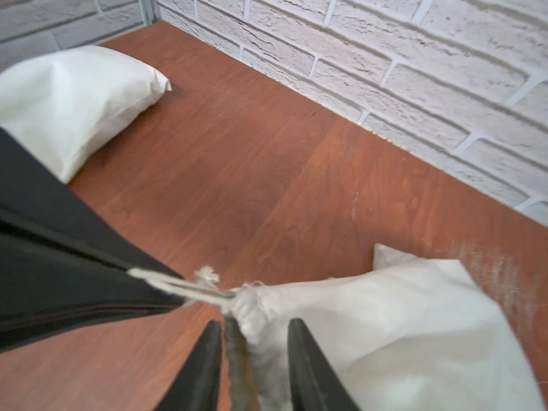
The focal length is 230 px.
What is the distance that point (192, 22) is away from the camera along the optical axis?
0.563m

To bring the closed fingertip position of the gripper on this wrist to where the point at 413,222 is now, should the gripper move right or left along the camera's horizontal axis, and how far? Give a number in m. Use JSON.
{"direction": "right", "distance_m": 0.221}

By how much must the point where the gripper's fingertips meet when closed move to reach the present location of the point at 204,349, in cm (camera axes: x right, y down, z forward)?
(-1.6, -0.5, -2.1)

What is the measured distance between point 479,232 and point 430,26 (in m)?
0.305

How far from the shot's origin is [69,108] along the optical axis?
297 millimetres

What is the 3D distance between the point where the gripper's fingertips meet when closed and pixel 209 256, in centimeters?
20.6

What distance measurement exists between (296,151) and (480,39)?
11.49 inches

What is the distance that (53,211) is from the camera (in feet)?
0.190

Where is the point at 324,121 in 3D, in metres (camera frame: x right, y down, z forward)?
(0.099, -0.159, 0.473)

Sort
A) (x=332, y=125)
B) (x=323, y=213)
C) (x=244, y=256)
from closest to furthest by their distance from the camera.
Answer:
(x=244, y=256) → (x=323, y=213) → (x=332, y=125)

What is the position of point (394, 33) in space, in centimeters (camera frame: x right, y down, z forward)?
(19.4, -26.1, 38.8)

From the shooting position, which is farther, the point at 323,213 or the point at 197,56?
the point at 197,56

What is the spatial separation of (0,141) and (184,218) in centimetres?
26.1

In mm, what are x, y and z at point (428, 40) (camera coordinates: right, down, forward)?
(238, -239, 374)

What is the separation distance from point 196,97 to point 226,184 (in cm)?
20.9

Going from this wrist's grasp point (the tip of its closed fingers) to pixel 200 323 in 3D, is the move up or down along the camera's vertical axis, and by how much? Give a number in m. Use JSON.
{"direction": "down", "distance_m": 0.070}

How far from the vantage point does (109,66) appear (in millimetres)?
339

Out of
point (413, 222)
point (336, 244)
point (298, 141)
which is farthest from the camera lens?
point (298, 141)

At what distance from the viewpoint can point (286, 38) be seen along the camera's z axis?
47.8cm

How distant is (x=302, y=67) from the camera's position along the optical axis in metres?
0.496

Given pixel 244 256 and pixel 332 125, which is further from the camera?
pixel 332 125

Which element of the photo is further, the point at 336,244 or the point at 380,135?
the point at 380,135

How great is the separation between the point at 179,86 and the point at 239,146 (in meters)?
0.193

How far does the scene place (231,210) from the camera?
32.6cm

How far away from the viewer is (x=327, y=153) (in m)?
0.427

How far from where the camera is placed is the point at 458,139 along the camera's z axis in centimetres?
43.7

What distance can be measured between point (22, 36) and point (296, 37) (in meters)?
0.541
